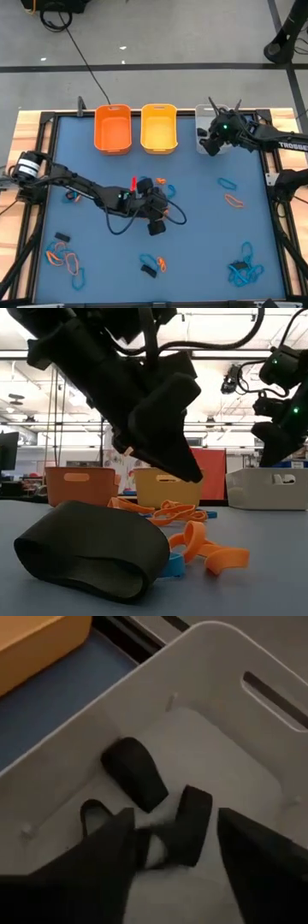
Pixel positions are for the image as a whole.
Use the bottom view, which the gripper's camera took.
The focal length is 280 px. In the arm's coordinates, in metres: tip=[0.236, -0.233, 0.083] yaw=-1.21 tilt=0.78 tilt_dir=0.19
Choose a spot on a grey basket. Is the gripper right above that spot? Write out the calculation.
Grey basket: at (305, 753)
Going straight down, the gripper lands at: (152, 843)
Gap right in the picture ≈ 0.109 m
Gap up in the picture ≈ 0.065 m
Picture right, in the arm's axes = (cos(yaw), sin(yaw)) = (cos(-1.21), sin(-1.21)) = (0.353, -0.936)
Picture up, in the arm's axes = (-sin(yaw), cos(yaw)) = (0.936, 0.353)
Move = gap right × picture right + gap up × picture up = 0.109 × (0.353, -0.936) + 0.065 × (0.936, 0.353) = (0.099, -0.079) m
Target = tip + move = (0.236, -0.233) + (0.099, -0.079) = (0.335, -0.312) m
Length of the move = √(0.099² + (-0.079)²) = 0.127 m
Lined up (within 0.02 m)? 0.127 ≥ 0.02, so no
